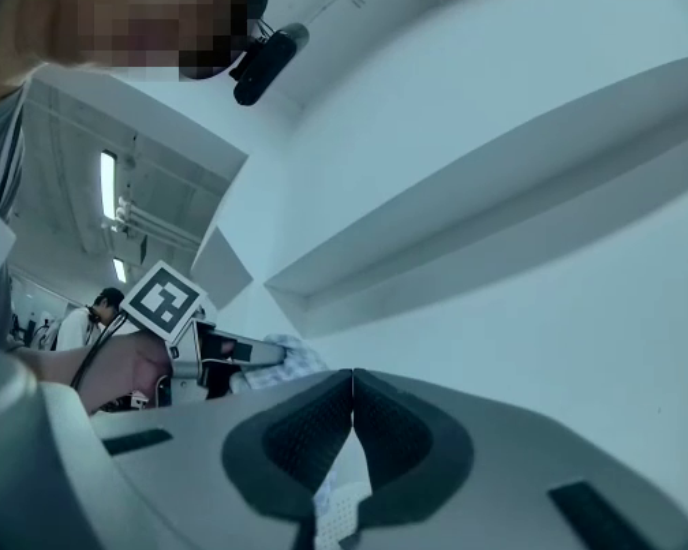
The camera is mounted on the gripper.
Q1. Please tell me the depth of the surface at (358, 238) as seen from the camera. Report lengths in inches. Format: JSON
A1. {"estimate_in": 16.6}

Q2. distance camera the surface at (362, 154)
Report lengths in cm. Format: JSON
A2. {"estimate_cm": 45.1}

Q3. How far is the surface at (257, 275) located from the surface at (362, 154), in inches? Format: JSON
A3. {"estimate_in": 17.2}

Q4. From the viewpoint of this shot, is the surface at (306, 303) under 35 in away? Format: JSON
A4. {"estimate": true}

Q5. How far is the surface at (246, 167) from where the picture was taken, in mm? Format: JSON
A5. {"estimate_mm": 707}

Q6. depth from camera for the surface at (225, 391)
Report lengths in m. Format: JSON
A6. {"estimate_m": 0.218}

